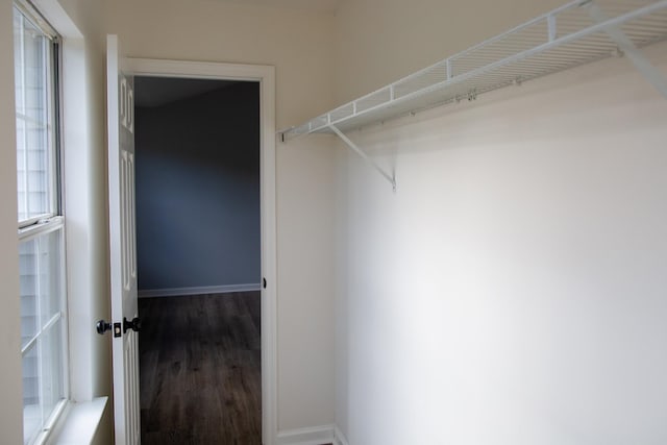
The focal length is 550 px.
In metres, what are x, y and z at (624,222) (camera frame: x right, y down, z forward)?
(0.56, 0.00, 1.07)

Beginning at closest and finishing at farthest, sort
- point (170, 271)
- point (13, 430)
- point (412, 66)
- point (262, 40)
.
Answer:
1. point (13, 430)
2. point (412, 66)
3. point (262, 40)
4. point (170, 271)

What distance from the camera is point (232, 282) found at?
298 inches

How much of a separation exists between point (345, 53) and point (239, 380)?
271cm

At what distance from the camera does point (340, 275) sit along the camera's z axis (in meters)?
3.11

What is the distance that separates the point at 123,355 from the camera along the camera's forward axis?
83.4 inches

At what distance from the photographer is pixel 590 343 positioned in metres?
1.17

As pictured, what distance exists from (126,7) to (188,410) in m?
2.59

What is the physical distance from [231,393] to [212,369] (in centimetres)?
58

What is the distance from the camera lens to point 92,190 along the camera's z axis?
2355 mm

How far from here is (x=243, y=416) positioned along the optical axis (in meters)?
3.73

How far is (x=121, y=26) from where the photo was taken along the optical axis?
2820mm

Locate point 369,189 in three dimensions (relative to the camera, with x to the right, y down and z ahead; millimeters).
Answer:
(168, -156, 2590)

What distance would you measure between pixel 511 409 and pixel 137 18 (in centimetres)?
253

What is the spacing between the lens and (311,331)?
3230mm

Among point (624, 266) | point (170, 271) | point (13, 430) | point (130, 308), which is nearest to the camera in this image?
point (624, 266)

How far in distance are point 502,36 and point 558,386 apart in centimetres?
80

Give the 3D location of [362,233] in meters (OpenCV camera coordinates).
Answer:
(0.14, 0.06, 2.71)

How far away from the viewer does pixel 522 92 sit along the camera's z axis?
1388mm

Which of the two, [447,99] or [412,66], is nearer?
[447,99]

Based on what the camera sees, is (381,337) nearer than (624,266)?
No

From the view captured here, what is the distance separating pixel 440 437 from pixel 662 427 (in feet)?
3.29

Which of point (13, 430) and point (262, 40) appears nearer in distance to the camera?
point (13, 430)
